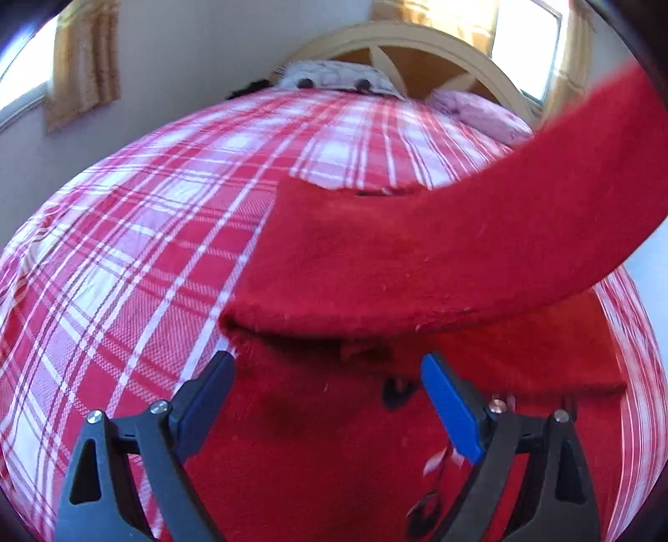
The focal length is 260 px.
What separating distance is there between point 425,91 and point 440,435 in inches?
68.18

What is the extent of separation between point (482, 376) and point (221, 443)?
0.16 meters

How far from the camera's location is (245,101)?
2.167 ft

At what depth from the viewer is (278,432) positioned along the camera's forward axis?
0.11 m

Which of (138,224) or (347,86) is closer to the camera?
(138,224)

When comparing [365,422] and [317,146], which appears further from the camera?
[317,146]

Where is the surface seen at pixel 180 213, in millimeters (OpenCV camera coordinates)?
(-153, -74, 229)

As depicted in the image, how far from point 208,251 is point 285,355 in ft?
0.39

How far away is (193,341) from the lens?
14.4 centimetres

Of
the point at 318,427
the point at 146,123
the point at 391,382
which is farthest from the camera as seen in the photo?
the point at 146,123

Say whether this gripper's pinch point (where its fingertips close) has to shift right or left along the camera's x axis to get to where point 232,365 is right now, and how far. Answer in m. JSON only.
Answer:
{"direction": "left", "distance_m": 0.041}

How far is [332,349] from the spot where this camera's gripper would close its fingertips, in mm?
12

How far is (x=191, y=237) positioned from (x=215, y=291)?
73mm

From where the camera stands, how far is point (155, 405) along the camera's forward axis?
0.06m

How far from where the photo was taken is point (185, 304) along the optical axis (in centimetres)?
16.0

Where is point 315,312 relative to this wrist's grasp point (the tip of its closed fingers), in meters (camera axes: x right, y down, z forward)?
(-0.005, -0.020, 0.004)

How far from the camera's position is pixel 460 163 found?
442 millimetres

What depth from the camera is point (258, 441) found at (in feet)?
0.34

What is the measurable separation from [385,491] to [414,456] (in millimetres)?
25

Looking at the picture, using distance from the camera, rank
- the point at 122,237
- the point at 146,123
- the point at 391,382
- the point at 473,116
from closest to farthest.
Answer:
1. the point at 391,382
2. the point at 122,237
3. the point at 473,116
4. the point at 146,123

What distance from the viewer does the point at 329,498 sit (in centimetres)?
9.0

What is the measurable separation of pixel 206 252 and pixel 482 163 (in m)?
0.62

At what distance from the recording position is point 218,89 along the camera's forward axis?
4.437ft

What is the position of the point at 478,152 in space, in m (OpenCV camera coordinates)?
(0.428, -0.372, 0.557)

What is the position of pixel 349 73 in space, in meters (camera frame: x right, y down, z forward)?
(0.110, -0.998, 0.898)

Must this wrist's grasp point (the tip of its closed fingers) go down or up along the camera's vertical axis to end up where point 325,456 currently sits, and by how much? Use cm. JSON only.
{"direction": "down", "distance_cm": 4.9}

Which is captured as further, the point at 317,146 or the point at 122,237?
the point at 317,146
